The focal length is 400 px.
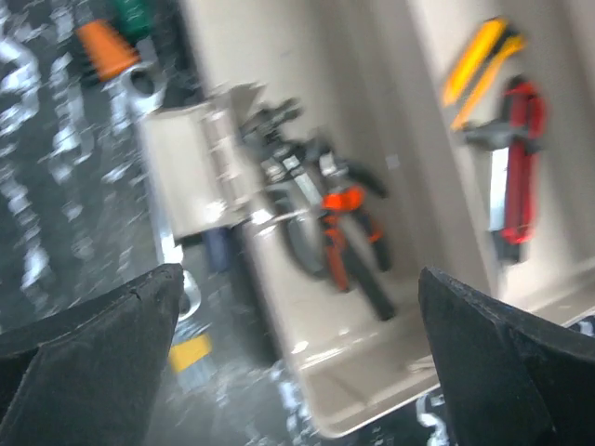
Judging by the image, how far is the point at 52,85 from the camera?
337 mm

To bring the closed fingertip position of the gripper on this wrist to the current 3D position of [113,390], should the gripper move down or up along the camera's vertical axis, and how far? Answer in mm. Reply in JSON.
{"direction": "down", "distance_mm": 22}

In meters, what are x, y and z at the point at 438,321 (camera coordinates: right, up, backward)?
(0.044, -0.031, -0.125)

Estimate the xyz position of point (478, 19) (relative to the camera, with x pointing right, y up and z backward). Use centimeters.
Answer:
(15.7, 17.6, -34.5)

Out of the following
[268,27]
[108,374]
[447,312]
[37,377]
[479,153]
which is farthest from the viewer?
[268,27]

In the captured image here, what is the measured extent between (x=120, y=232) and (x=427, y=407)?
1.095 feet

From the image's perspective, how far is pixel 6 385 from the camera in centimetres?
6.3

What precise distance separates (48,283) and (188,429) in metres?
0.17

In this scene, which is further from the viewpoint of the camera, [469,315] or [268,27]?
[268,27]

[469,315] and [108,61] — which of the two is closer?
[469,315]

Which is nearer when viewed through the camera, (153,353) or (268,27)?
(153,353)

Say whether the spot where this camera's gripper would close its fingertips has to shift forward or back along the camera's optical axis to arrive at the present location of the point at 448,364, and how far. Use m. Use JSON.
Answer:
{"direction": "back", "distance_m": 0.033}

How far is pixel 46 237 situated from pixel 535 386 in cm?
35.7

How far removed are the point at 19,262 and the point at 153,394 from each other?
0.26 meters

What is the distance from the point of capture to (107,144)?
352mm

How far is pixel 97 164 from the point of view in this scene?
0.35 metres

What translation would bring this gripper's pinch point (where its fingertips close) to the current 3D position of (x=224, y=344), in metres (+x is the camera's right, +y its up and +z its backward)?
(-0.066, -0.090, -0.212)

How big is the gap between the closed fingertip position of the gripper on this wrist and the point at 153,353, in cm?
5.6

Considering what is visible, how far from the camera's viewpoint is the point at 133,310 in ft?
0.36

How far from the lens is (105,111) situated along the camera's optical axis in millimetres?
351

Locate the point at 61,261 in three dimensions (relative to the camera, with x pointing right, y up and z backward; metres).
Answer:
(-0.191, -0.031, -0.328)

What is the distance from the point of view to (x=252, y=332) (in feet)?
1.21

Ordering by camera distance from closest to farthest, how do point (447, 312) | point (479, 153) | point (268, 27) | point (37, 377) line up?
point (37, 377)
point (447, 312)
point (479, 153)
point (268, 27)

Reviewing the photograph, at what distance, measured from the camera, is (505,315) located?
93 mm

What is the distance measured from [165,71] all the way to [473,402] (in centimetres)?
35.8

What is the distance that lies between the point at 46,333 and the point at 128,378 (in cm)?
3.0

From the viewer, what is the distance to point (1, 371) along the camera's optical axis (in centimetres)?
6.2
